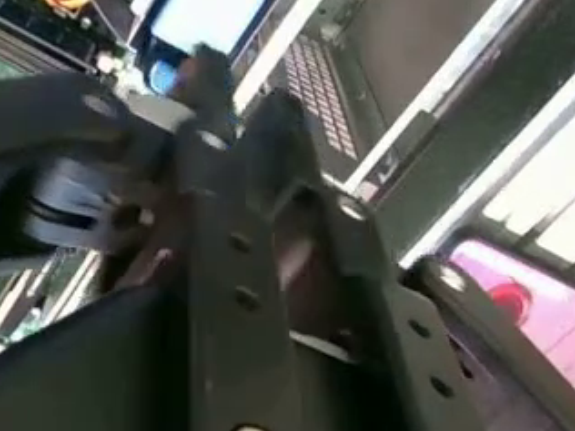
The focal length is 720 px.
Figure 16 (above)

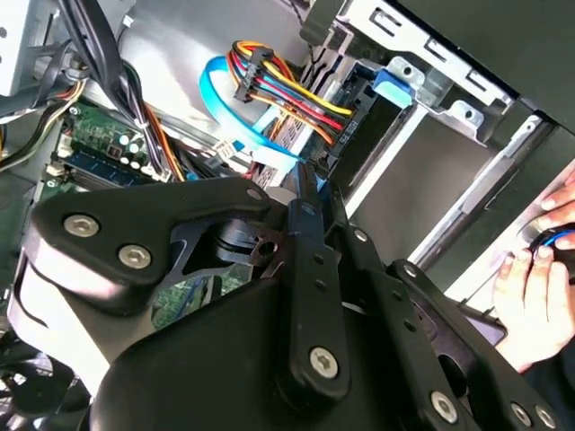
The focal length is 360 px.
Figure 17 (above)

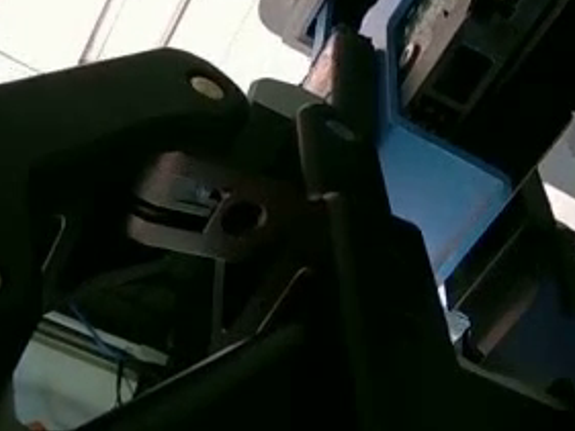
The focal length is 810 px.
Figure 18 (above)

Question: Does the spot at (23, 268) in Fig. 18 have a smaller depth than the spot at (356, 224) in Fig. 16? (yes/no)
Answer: yes

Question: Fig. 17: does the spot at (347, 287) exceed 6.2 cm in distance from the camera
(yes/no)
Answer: yes

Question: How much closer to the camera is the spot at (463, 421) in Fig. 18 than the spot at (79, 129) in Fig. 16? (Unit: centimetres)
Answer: 2.5 cm

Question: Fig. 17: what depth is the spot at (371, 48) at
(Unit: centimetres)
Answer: 15.3 cm

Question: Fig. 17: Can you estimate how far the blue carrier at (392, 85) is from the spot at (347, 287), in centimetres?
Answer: 8.8 cm

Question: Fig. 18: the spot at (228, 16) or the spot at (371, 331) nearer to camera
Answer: the spot at (371, 331)

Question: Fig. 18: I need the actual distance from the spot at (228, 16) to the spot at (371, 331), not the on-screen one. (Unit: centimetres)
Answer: 21.6 cm

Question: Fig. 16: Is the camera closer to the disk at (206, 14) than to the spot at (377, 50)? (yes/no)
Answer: yes

